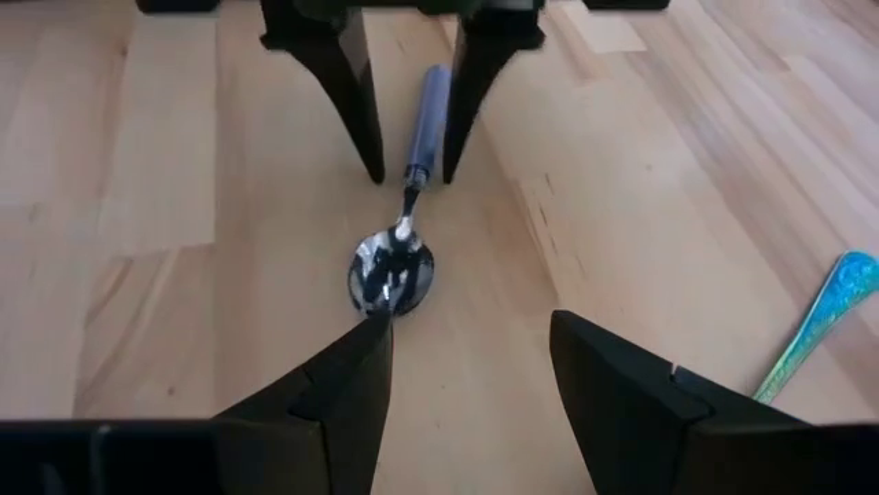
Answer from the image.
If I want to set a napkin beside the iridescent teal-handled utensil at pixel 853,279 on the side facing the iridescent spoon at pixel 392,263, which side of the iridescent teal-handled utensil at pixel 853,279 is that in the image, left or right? left
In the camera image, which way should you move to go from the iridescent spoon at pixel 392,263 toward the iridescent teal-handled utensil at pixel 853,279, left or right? right
